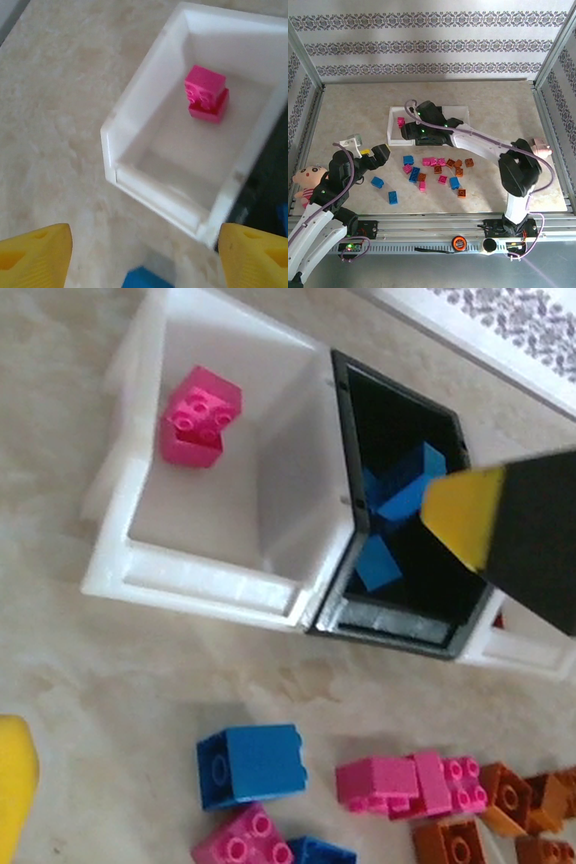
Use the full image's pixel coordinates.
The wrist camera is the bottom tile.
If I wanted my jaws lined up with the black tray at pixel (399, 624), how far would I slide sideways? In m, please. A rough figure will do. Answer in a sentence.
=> The side offset from the fingertips to the black tray at pixel (399, 624) works out to 0.04 meters right.
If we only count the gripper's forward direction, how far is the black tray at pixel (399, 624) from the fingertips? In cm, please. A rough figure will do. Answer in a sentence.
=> In the gripper's forward direction, the gap from the tips to the black tray at pixel (399, 624) measures 23 centimeters.
